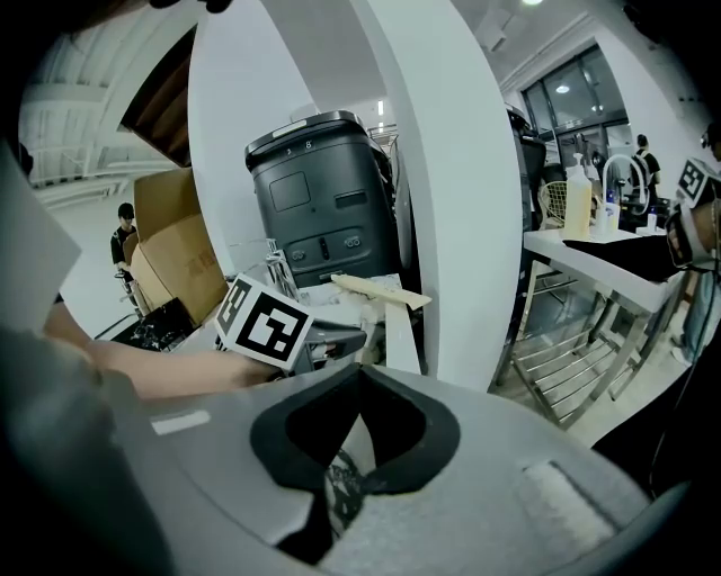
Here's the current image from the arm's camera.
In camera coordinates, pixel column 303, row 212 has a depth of 23.4 inches.
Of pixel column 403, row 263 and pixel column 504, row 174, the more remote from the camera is pixel column 403, row 263.
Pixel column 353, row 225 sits 24.3 inches from the camera.
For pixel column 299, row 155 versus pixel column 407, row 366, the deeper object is pixel column 299, row 155.
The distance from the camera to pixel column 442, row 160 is 10.0 inches.
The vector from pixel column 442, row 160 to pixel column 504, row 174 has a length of 5.4 inches.
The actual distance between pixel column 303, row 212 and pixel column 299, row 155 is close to 8.5 inches.
